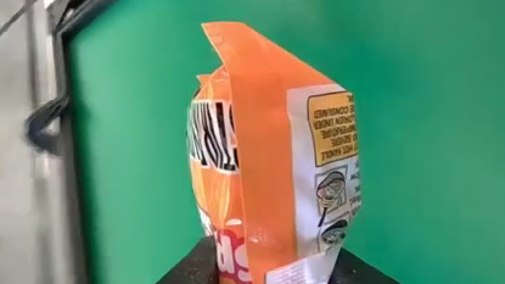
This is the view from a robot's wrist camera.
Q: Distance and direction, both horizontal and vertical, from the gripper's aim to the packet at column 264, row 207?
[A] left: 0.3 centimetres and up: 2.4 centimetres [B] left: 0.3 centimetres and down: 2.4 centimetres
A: A
